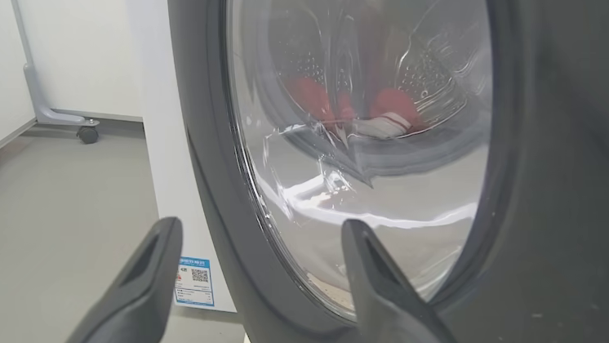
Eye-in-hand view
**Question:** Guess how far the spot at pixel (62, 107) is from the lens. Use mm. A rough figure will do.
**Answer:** Around 1092 mm.

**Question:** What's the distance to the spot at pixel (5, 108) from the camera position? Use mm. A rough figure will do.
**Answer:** Around 959 mm.

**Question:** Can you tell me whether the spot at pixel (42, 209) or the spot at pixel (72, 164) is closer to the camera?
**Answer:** The spot at pixel (42, 209).

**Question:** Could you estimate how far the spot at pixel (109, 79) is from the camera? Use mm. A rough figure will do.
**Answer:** Around 1038 mm.

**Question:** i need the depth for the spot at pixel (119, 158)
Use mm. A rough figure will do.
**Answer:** Around 1020 mm.

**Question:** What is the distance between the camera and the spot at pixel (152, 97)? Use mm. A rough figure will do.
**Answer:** Around 442 mm.

